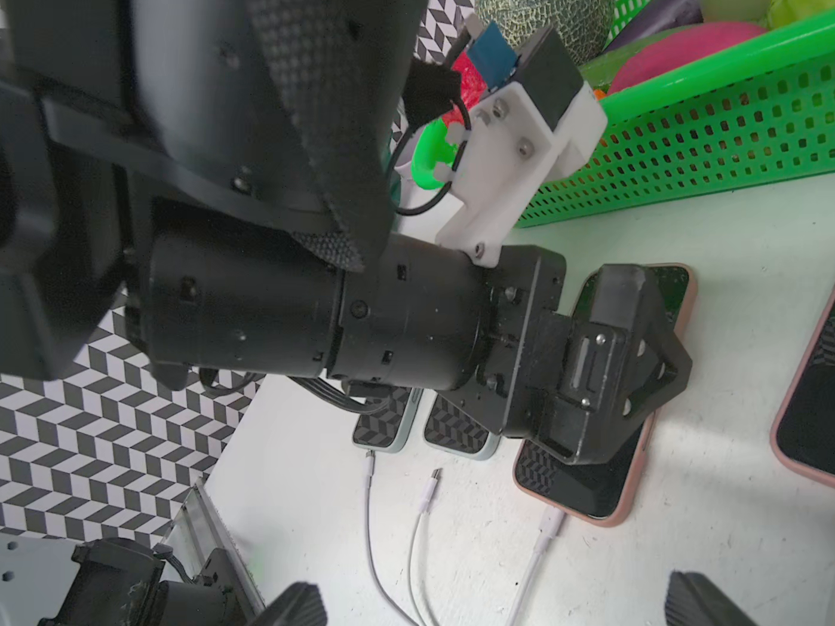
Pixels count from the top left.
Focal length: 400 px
The pink-cased phone seen at <823, 476> is located fifteen centimetres from the end effector's fingertips.
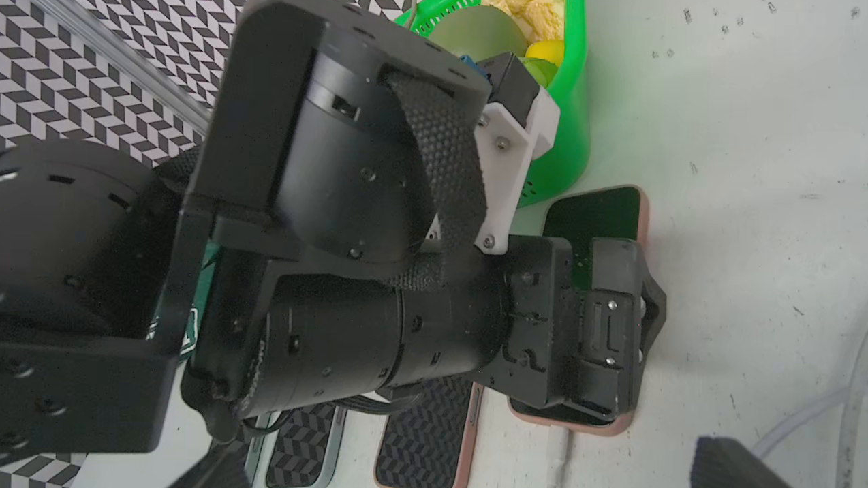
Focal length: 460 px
The phone seen at <426, 444> is located twenty-one centimetres from the end effector's fingertips.
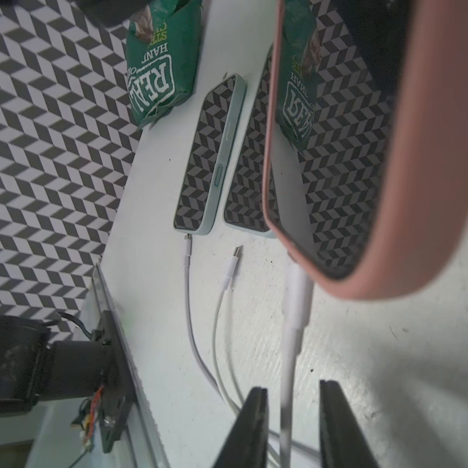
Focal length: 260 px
The phone seen at <206, 163> is located twenty-one centimetres from the end effector's fingertips.
